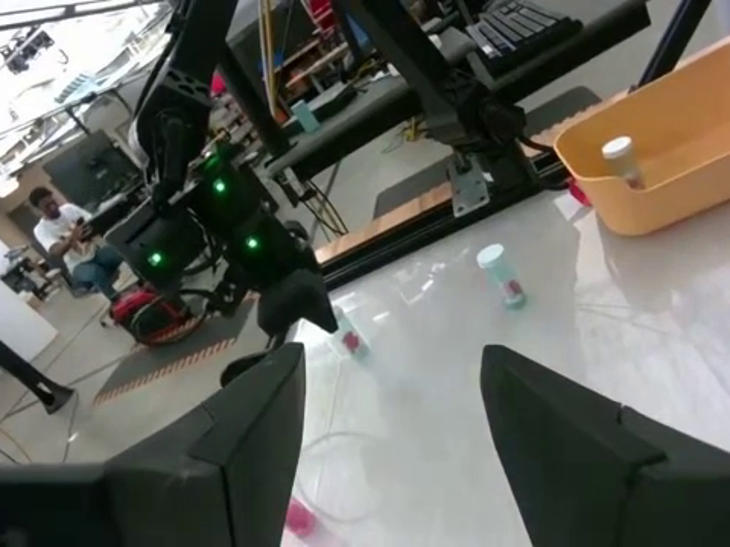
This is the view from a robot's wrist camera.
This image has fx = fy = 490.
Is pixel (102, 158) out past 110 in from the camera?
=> Yes
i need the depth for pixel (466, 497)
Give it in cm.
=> 35.2 cm
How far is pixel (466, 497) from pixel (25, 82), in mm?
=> 5289 mm
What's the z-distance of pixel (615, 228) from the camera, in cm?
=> 46.4 cm
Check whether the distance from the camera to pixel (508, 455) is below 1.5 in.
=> No
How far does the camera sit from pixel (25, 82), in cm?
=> 423.5 cm
